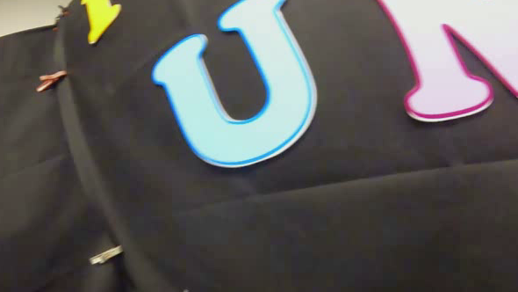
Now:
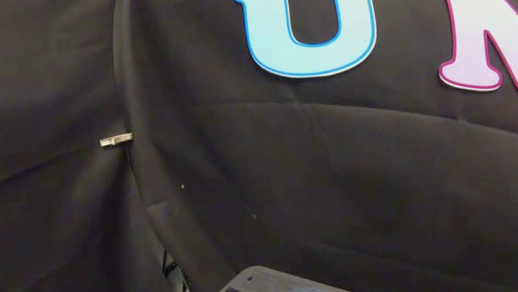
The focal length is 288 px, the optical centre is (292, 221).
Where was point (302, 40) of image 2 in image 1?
[235, 116]
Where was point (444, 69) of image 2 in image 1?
[412, 100]
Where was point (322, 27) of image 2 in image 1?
[250, 92]
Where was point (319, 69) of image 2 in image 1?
[265, 148]
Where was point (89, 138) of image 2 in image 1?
[79, 258]
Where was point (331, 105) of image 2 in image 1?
[293, 189]
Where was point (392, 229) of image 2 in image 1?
out of view
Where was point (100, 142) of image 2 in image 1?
[91, 261]
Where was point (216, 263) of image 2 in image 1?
out of view
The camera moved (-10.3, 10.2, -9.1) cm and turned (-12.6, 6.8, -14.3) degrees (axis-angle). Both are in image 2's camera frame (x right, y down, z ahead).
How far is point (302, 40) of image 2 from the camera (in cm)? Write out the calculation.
Match in image 1: (235, 116)
Lens distortion: too large to triangulate
Estimated depth ~ 47.4 cm
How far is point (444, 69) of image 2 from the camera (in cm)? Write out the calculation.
Match in image 1: (412, 100)
Lens distortion: too large to triangulate
Estimated depth ~ 38.6 cm
